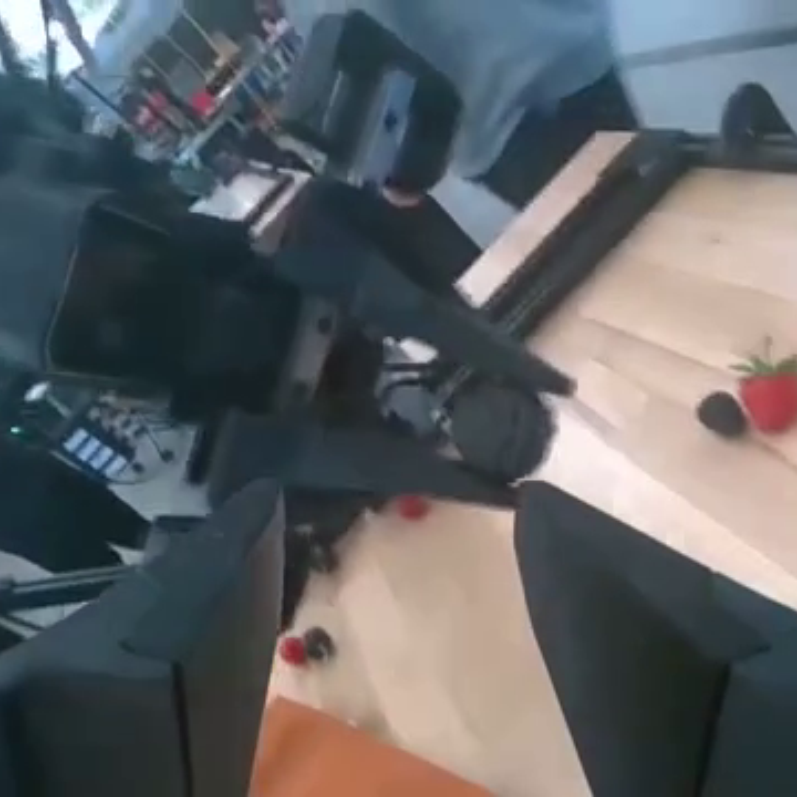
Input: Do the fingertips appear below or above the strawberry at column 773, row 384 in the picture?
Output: Below
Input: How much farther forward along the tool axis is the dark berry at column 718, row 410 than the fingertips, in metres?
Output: 0.296m
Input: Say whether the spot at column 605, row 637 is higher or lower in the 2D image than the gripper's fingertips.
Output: Lower
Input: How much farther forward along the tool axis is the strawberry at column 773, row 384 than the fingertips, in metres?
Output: 0.276m
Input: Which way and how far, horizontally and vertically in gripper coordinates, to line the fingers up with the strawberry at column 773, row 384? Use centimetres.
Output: 22.3cm right, 7.6cm down
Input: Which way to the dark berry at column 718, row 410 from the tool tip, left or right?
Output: Right
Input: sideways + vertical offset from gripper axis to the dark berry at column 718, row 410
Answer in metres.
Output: 0.206m right, 0.100m down
